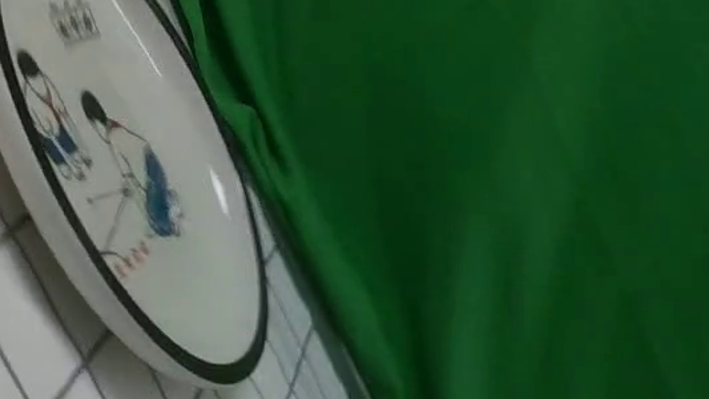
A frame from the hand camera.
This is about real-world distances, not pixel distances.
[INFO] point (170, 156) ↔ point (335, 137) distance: 16.2 cm
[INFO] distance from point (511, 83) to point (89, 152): 27.7 cm
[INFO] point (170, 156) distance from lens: 50.6 cm
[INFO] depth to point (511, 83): 64.2 cm
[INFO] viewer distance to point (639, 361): 69.1 cm
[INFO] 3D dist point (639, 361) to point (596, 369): 2.5 cm
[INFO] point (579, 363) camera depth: 69.2 cm
